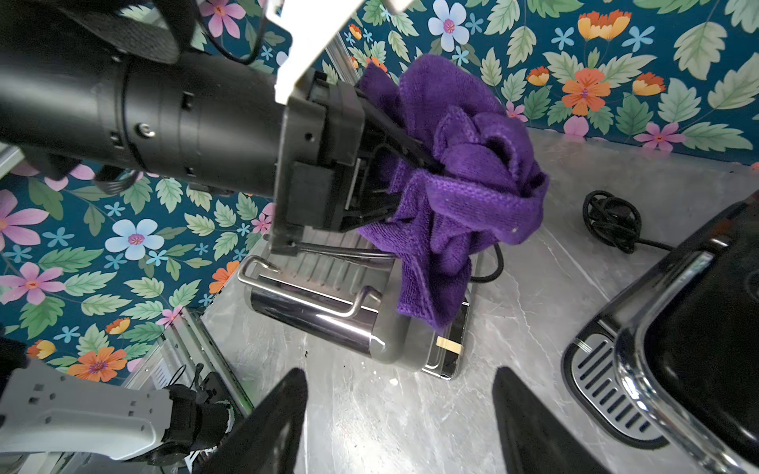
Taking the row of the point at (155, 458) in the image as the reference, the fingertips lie above it.
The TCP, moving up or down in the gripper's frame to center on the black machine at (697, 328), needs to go 30mm down.
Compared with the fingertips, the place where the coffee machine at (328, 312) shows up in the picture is higher.
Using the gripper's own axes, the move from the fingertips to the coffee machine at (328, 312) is 51mm left, 59mm down and 97mm forward.
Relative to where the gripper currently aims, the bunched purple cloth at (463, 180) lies 35mm right and 49mm up.
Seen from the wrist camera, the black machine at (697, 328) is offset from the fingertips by 178mm right.
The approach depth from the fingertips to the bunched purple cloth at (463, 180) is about 67mm.
